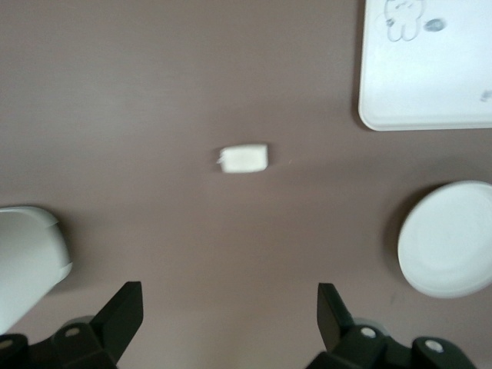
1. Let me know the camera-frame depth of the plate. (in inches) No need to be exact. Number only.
20
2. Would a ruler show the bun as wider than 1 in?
yes
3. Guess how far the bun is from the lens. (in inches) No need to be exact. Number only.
17
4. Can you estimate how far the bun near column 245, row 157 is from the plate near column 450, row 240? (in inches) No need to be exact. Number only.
15
